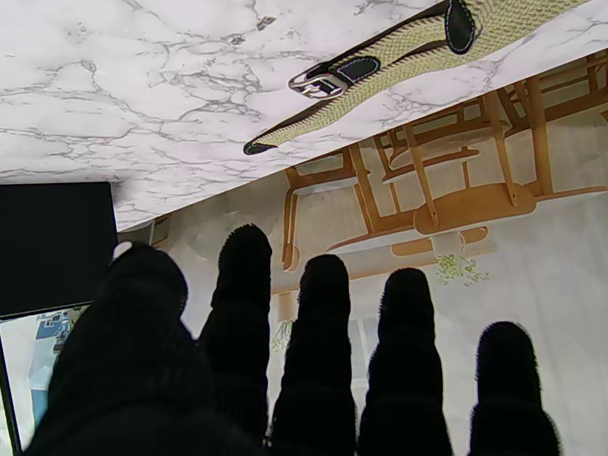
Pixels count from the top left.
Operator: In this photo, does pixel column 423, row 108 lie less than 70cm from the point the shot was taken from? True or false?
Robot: true
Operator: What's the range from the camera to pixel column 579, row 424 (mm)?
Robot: 515mm
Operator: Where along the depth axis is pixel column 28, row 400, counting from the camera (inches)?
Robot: 76.2in
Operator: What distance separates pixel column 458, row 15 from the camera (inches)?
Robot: 10.7in
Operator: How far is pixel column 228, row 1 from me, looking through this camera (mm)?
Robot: 236mm
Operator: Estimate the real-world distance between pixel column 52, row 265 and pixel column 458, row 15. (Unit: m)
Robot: 0.476m
